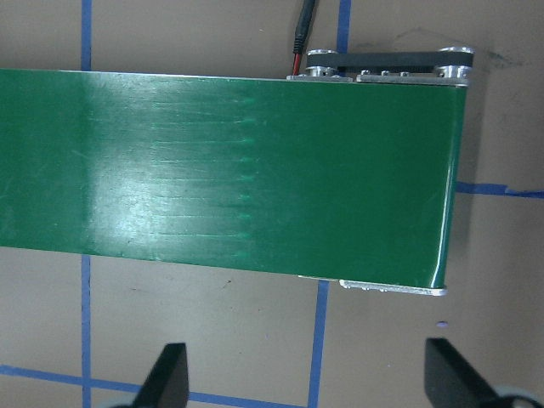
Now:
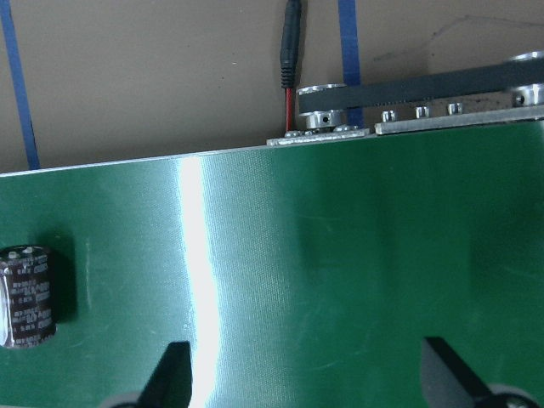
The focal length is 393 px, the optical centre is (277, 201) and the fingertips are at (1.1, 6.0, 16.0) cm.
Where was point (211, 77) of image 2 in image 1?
[242, 37]
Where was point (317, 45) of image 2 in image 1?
[321, 28]
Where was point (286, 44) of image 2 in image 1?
[300, 24]
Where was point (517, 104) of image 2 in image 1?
[439, 76]
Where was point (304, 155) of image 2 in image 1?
[311, 88]
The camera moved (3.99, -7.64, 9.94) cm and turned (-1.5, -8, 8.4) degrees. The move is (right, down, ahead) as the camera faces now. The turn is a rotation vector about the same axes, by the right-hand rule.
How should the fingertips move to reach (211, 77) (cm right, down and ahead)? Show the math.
Same point in image 1: (242, 37)
Lens distortion: small
With the camera's turn undone = (242, 37) rotated by (1.5, 8, -8.4) degrees = (272, 29)
Disparity in x = 272 - 211 = 61 px
Pixels from centre = 272 - 277 = -5 px
Depth = (focal length · move right - pixels from centre · move ahead) / disparity = (393 · 3.99 - (-5) · 9.94) / 61 = (1568.07 - (-49.7)) / 61 = 1617.77 / 61 = 26.5 cm
Right of the camera = (x - centre x) · depth / focal length = (211 - 277) · 26.5 / 393 = -4.5 cm
Down from the camera = (y - centre y) · depth / focal length = (77 - 201) · 26.5 / 393 = -8.4 cm
From the fingertips = (right, down, depth) - fingertips = (-4.5, -8.4, 26.5) - (1.1, 6.0, 16.0) = (-5.6, -14.4, 10.5) cm
Is that point where the fingertips would close? no
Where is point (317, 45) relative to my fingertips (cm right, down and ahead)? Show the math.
Same point in image 1: (321, 28)
Lens distortion: small
With the camera's turn undone = (321, 28) rotated by (1.5, 8, -8.4) degrees = (351, 3)
Disparity in y = 3 - 45 = -42 px
Pixels from centre = 3 - 201 = -198 px
Depth = (focal length · move down - pixels from centre · move ahead) / disparity = (393 · (-7.64) - (-198) · 9.94) / (-42) = (-3002.52 - (-1968.12)) / (-42) = -1034.4 / (-42) = 24.6 cm
Right of the camera = (x - centre x) · depth / focal length = (317 - 277) · 24.6 / 393 = 2.5 cm
Down from the camera = (y - centre y) · depth / focal length = (45 - 201) · 24.6 / 393 = -9.8 cm
From the fingertips = (right, down, depth) - fingertips = (2.5, -9.8, 24.6) - (1.1, 6.0, 16.0) = (1.4, -15.8, 8.6) cm
Is that point where the fingertips would close? no
